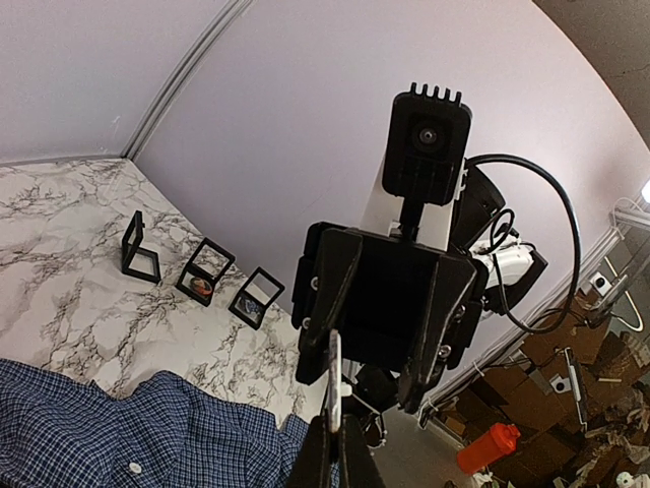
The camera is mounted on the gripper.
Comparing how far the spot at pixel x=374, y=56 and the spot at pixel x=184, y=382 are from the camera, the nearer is the spot at pixel x=184, y=382.
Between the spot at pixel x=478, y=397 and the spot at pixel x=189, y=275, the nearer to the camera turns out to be the spot at pixel x=189, y=275.
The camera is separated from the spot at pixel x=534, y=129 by sixty-three centimetres.
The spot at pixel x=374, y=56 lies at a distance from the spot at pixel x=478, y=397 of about two hundred sixteen centimetres.
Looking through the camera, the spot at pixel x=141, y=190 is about sixty-eight centimetres away.
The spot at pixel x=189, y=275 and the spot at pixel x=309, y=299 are forty-nine centimetres apart.
